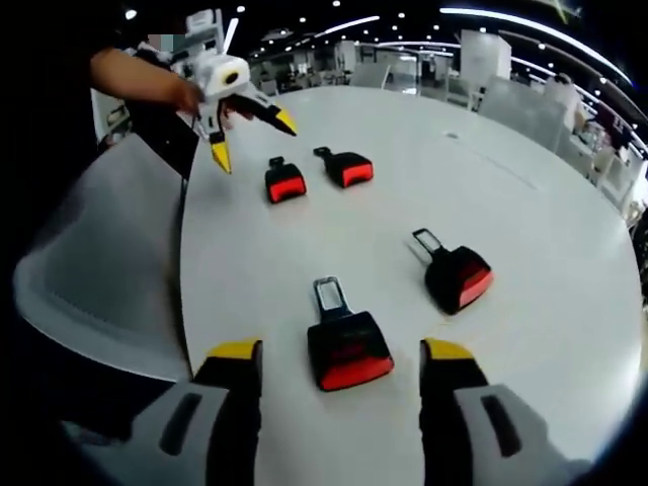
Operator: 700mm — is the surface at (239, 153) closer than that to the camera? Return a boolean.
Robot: true
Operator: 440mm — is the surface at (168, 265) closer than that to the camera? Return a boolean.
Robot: true
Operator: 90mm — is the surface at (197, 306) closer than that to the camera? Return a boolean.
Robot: false
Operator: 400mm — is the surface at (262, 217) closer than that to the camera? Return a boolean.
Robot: true
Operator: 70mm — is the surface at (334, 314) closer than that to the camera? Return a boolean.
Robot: false
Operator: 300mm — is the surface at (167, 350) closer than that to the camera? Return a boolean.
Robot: true
